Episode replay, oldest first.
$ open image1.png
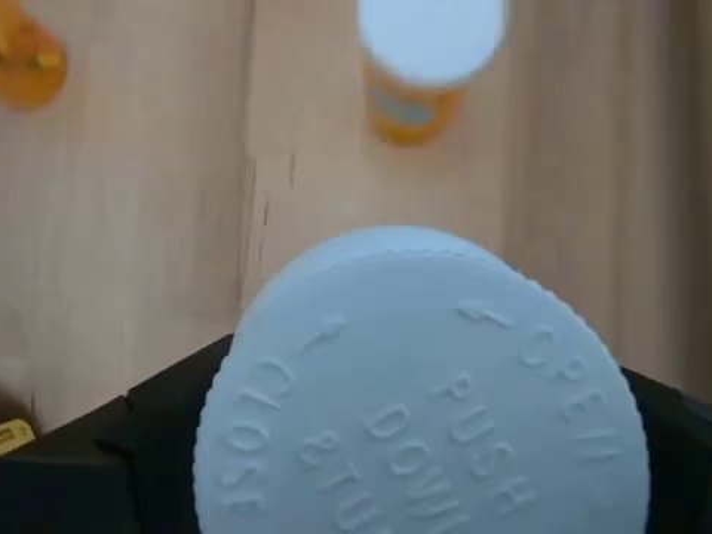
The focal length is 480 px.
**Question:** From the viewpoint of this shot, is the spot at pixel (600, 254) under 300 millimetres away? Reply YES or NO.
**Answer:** YES

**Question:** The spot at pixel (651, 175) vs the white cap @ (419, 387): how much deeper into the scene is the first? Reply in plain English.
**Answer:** Relative to the camera, the spot at pixel (651, 175) is deeper than the white cap @ (419, 387) by 149 millimetres.

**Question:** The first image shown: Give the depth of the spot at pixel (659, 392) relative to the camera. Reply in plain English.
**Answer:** Relative to the camera, the spot at pixel (659, 392) sits at a depth of 76 millimetres.

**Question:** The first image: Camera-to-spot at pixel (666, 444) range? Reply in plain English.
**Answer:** Relative to the camera, the spot at pixel (666, 444) sits at a depth of 66 millimetres.

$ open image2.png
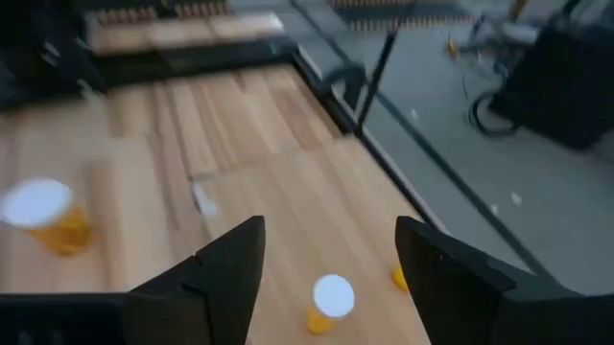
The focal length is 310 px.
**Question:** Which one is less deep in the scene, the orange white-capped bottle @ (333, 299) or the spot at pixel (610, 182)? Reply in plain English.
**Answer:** From the camera's viewpoint, the closer of the orange white-capped bottle @ (333, 299) and the spot at pixel (610, 182) is the orange white-capped bottle @ (333, 299).

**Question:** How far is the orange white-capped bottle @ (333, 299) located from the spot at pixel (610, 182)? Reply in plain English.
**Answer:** The orange white-capped bottle @ (333, 299) and the spot at pixel (610, 182) are 2200 millimetres apart.

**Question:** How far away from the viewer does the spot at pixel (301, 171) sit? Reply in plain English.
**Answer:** From where the picture was taken, the spot at pixel (301, 171) is about 334 millimetres away.

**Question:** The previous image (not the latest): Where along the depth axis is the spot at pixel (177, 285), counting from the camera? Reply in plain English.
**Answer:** From the lens, the spot at pixel (177, 285) is about 205 millimetres away.

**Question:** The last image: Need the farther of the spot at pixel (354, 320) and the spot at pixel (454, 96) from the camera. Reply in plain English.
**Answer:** In terms of distance to the camera, between the spot at pixel (354, 320) and the spot at pixel (454, 96) the larger belongs to the spot at pixel (454, 96).

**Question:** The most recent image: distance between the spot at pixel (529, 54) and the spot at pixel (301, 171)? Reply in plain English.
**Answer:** Measured in 3D, the distance from the spot at pixel (529, 54) to the spot at pixel (301, 171) is 1911 millimetres.

